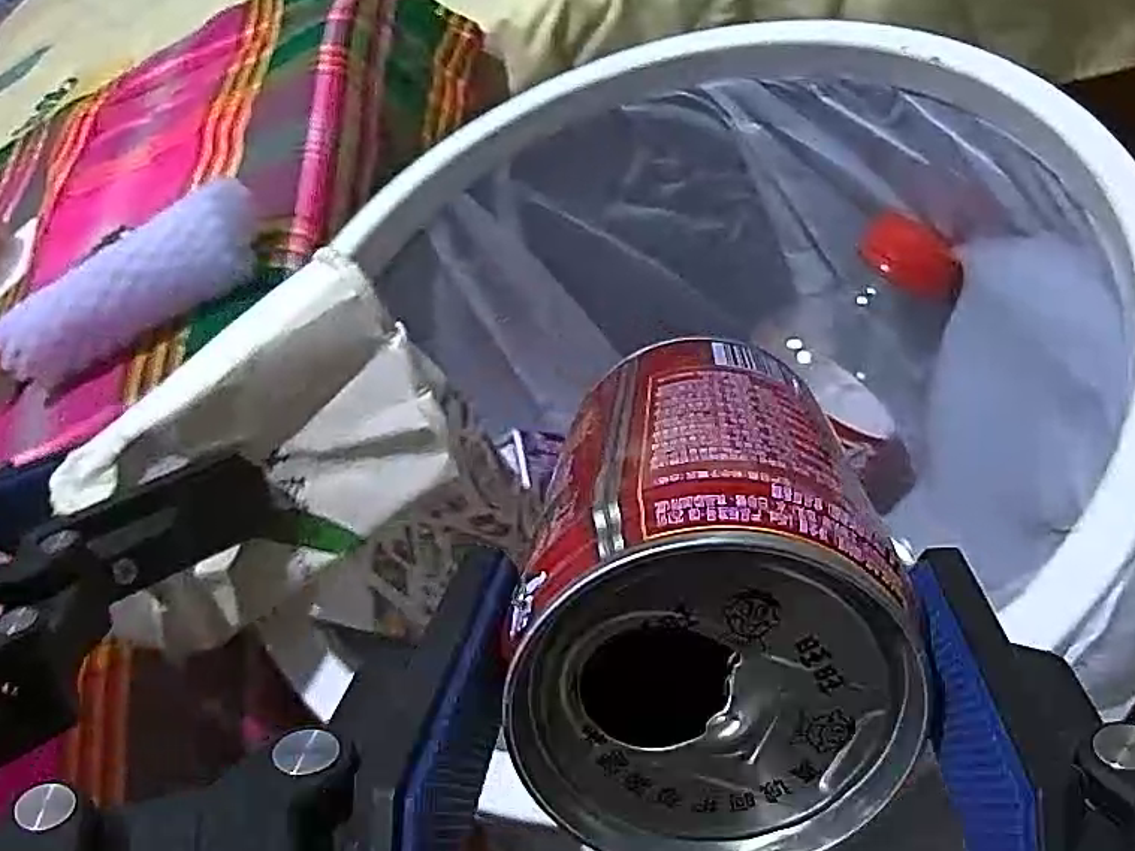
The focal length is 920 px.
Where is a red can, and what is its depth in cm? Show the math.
Position in the image: (720, 693)
Edge pixels: (515, 607), (912, 607)
Span in the image = 912 - 515 = 397 px
Physical span ~ 4.6 cm
Depth = focal length * physical span / span in the image = 920 * 4.6 / 397 = 10.7 cm
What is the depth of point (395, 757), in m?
0.077
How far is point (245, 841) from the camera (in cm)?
6.2
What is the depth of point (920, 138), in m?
0.270
